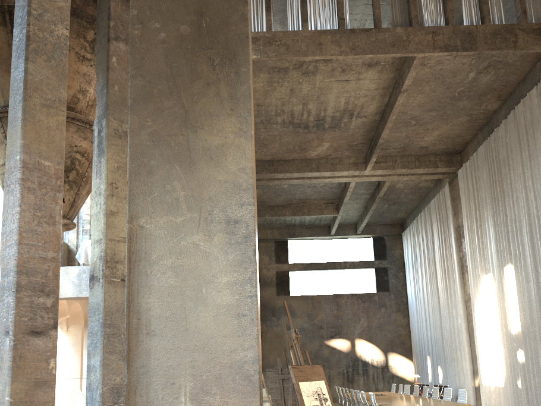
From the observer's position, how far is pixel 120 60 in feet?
20.8

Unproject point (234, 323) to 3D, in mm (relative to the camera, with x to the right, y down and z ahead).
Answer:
(-296, 984, 4196)

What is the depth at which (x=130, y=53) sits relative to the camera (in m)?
4.99

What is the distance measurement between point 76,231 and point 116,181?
357 inches

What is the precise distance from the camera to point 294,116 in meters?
16.8

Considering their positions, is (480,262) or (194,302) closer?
(194,302)

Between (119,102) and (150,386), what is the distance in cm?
343

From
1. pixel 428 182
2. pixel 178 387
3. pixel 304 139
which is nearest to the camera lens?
pixel 178 387

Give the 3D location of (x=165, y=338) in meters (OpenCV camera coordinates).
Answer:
(-0.86, 1.10, 4.16)

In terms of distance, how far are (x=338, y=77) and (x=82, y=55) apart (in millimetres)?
8982

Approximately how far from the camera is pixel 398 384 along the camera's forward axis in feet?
86.0

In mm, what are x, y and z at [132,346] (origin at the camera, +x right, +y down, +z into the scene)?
(-1121, 1164, 4145)

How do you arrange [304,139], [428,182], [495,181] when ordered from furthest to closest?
[428,182]
[304,139]
[495,181]

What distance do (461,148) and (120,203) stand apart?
16.4 meters

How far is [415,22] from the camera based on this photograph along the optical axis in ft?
43.2

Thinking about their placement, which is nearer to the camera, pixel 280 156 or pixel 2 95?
pixel 2 95

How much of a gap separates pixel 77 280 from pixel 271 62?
728 cm

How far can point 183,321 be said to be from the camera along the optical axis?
13.8 feet

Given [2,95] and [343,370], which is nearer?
[2,95]

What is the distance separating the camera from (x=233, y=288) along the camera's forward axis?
429 cm

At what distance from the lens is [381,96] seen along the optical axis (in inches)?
624

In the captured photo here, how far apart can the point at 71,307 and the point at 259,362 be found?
34.9ft

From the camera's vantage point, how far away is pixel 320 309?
27.5 meters
